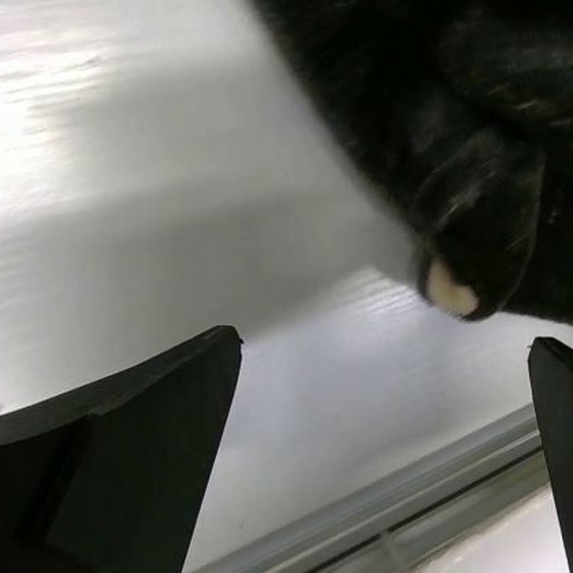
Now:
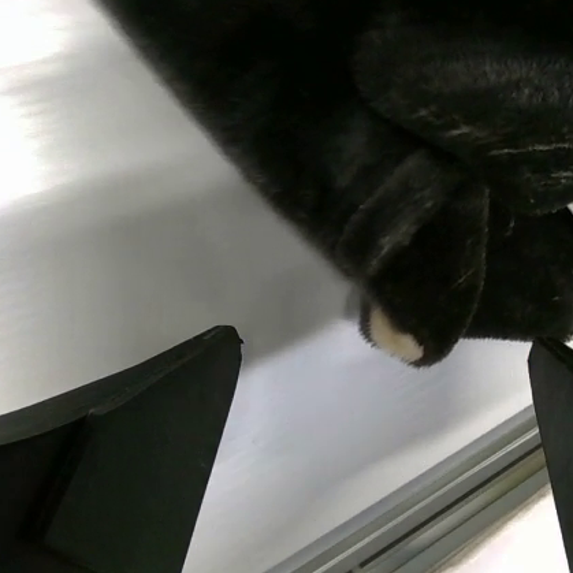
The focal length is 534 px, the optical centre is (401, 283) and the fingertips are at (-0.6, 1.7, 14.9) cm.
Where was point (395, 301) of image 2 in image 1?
[456, 257]
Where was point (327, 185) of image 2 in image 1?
[406, 151]
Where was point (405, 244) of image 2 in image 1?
[470, 205]
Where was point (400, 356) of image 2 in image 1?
[453, 311]
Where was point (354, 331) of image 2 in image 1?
[412, 291]
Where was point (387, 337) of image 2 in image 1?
[445, 290]
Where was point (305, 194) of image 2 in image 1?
[388, 156]
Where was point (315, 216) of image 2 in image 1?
[394, 177]
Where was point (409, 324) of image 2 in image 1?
[468, 277]
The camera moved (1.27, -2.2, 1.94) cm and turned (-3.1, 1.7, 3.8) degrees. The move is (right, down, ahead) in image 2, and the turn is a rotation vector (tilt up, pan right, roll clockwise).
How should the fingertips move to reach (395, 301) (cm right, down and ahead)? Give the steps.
In image 1: (456, 257)
Lens distortion: small
Without the rotation = (456, 257) rotated by (3.1, -1.7, -3.8) degrees = (437, 225)
Shift in y = 225 − 301 = -76 px
Pixels from centre = 225 − 283 = -58 px
Depth = (focal length × move down − pixels from centre × move ahead) / shift = (534 × (-2.2) − (-58) × 1.94) / (-76) = (-1174.8 − (-112.52)) / (-76) = -1062.28 / (-76) = 14.0 cm
Right of the camera = (x − centre x) × depth / focal length = (395 − 401) × 14.0 / 534 = -0.2 cm
Down from the camera = (y − centre y) × depth / focal length = (301 − 283) × 14.0 / 534 = 0.5 cm
Offset = (right, down, depth) − fingertips = (-0.2, 0.5, 14.0) − (-0.6, 1.7, 14.9) = (0.4, -1.2, -0.9) cm
Between the fingers? maybe
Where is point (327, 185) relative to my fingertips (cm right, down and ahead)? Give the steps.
In image 1: (406, 151)
Lens distortion: small
Without the rotation = (406, 151) rotated by (3.1, -1.7, -3.8) degrees = (380, 120)
Shift in y = 120 − 185 = -65 px
Pixels from centre = 120 − 283 = -163 px
Depth = (focal length × move down − pixels from centre × move ahead) / shift = (534 × (-2.2) − (-163) × 1.94) / (-65) = (-1174.8 − (-316.22)) / (-65) = -858.58 / (-65) = 13.2 cm
Right of the camera = (x − centre x) × depth / focal length = (327 − 401) × 13.2 / 534 = -1.8 cm
Down from the camera = (y − centre y) × depth / focal length = (185 − 283) × 13.2 / 534 = -2.4 cm
Offset = (right, down, depth) − fingertips = (-1.8, -2.4, 13.2) − (-0.6, 1.7, 14.9) = (-1.2, -4.1, -1.7) cm
Between the fingers? no
